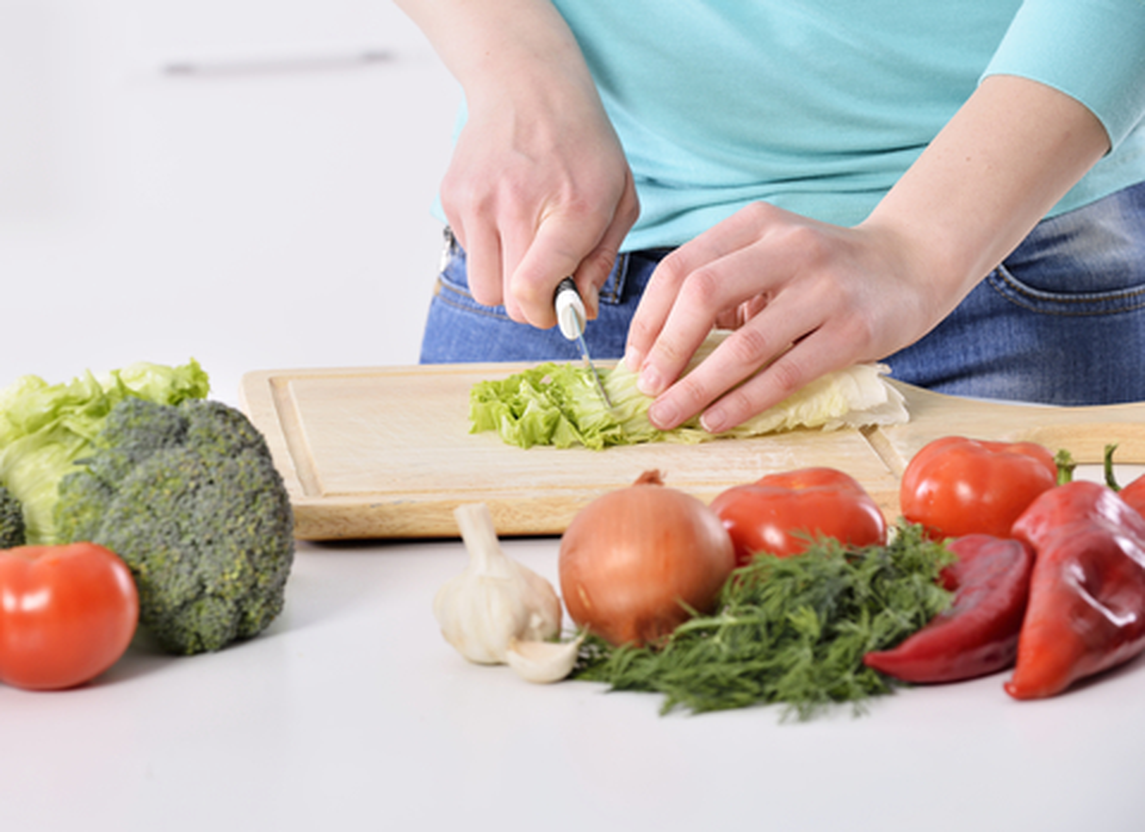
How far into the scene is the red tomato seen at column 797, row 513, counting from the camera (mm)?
It's about 842 mm away.
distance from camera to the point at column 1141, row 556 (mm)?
The depth is 816 mm.
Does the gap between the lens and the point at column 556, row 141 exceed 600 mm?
Yes
